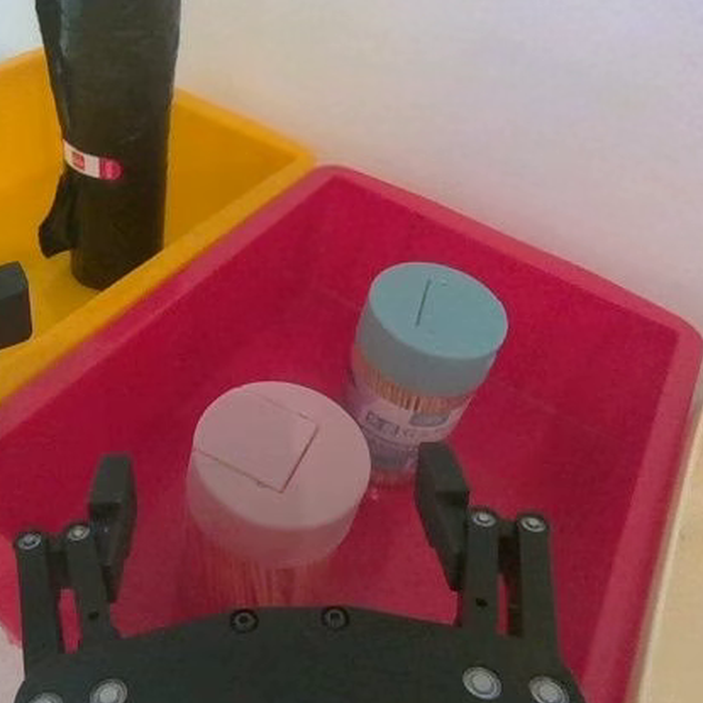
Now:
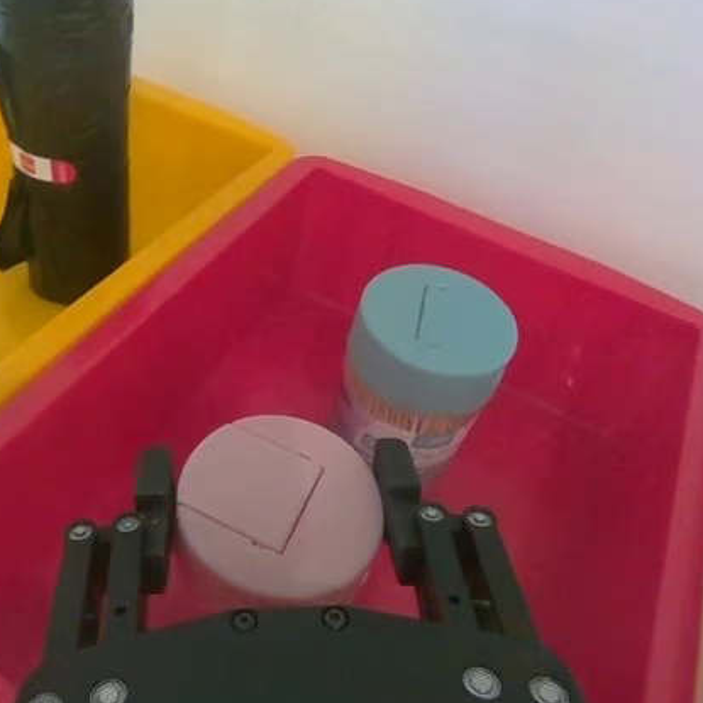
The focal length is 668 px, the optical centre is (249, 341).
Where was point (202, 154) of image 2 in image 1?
[232, 160]
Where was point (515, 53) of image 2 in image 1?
[519, 78]
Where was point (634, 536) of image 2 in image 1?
[602, 508]
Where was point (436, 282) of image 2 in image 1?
[437, 277]
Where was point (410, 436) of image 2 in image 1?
[409, 414]
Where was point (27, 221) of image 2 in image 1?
[74, 212]
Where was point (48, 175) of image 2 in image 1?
[96, 171]
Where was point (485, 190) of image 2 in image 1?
[489, 201]
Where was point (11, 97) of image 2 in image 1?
[69, 101]
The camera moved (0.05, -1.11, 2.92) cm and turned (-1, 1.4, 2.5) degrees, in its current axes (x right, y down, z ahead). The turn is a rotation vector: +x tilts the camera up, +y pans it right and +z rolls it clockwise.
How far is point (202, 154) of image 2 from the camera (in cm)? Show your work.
Match in image 1: (232, 160)
Lens distortion: small
Without the rotation = (232, 160) rotated by (1, -1.4, -2.5) degrees = (207, 149)
Parallax in x = 207 - 202 = 5 px, too small to triangulate
Depth by eye ≈ 31.0 cm
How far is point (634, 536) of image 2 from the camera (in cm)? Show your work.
Match in image 1: (602, 508)
Lens distortion: small
Without the rotation = (602, 508) rotated by (1, -1.4, -2.5) degrees = (587, 479)
Parallax in y = 479 - 536 = -57 px
Pixels from centre = 479 - 341 = 138 px
Depth = (focal length × move down - pixels from centre × move ahead) / parallax = (668 × (-1.11) - 138 × 2.92) / (-57) = (-741.48 - 402.96) / (-57) = -1144.44 / (-57) = 20.1 cm
